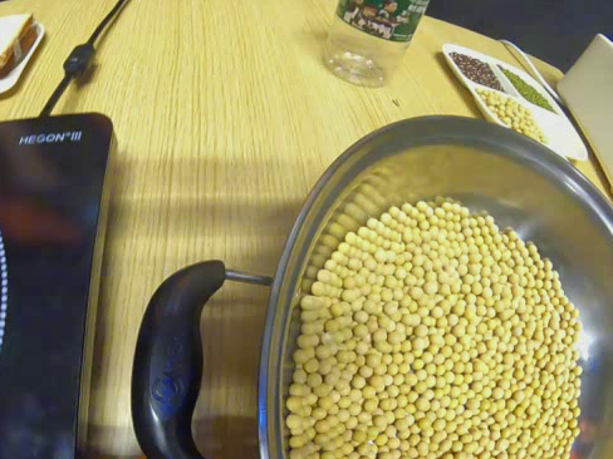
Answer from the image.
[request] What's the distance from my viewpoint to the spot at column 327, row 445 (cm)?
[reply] 15.6 centimetres
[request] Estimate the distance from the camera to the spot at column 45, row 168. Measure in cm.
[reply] 15.8 centimetres
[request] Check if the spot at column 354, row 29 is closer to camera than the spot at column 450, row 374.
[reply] no
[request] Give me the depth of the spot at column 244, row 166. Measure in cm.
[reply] 24.1 centimetres
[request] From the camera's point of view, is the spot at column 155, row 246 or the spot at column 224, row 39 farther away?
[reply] the spot at column 224, row 39
